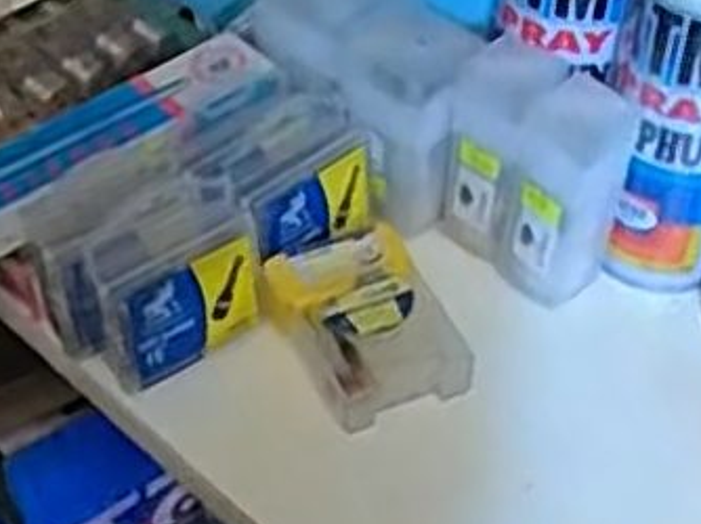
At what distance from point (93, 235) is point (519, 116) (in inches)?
7.30

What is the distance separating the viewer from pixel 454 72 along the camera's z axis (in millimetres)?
583

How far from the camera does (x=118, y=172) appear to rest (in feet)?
1.86

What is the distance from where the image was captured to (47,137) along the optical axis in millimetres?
588

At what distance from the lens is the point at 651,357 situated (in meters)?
0.62

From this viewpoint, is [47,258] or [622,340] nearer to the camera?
[47,258]

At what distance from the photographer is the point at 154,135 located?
590mm

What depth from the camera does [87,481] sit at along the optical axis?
0.76m

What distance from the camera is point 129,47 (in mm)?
637

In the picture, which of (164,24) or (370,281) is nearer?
(370,281)

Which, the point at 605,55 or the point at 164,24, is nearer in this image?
the point at 605,55

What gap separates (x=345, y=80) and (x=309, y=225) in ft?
0.24

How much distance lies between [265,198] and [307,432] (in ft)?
0.34

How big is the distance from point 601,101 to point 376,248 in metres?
0.11

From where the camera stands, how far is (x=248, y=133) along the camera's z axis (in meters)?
0.59

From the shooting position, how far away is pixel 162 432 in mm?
574

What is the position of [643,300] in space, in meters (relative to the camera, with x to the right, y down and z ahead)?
(0.133, 0.018, 0.621)

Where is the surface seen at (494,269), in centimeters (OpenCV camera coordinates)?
(6.5, 0.3, 61.9)

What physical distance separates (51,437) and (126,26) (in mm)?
247

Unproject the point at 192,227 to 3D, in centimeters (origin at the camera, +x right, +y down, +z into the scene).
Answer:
(-6.5, -1.4, 55.5)

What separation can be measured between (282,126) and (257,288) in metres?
0.08
